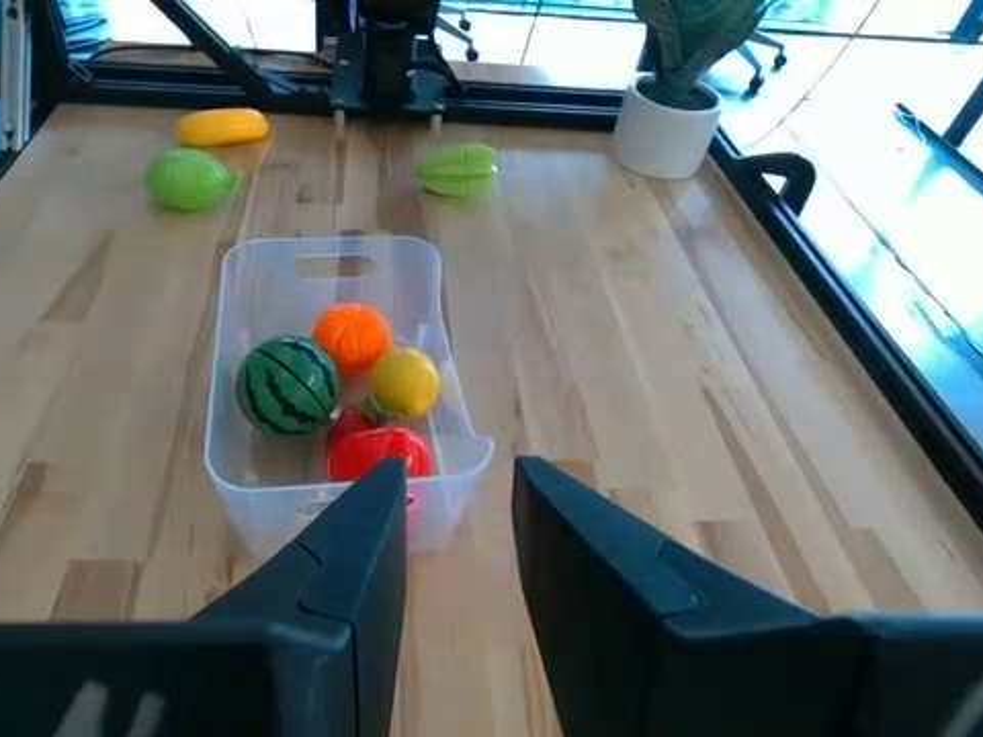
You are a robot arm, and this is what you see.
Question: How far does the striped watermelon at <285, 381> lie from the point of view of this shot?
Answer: 38.6 cm, roughly.

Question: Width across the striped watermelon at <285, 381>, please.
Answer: Something like 6.0 cm.

